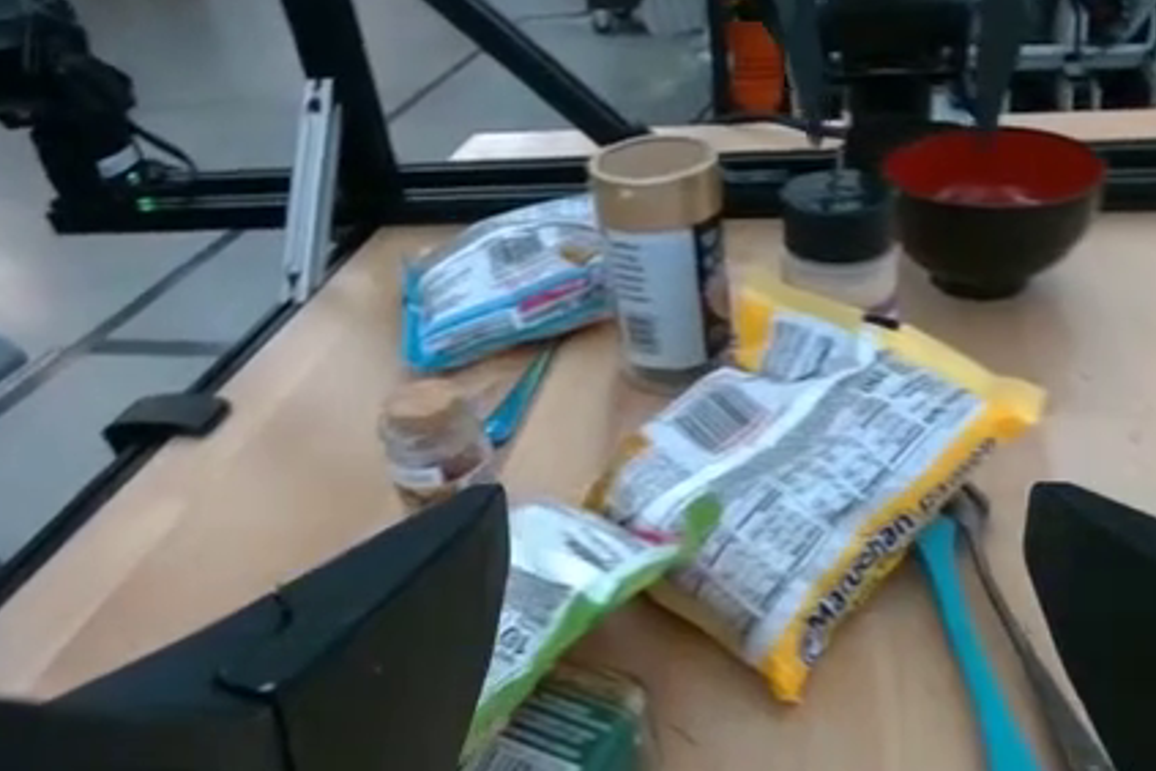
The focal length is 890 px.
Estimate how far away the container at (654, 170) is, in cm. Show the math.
Physical size ~ 5.3 cm
Opposite edges: (606, 273), (722, 253)
Apparent size = sqrt((722 - 606)**2 + (273 - 253)**2) = 118 px
Distance from the camera = focal length * physical size / apparent size = 890 * 5.3 / 118 = 40.0 cm
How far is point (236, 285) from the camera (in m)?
2.559
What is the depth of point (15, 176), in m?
3.539
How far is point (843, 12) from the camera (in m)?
0.500
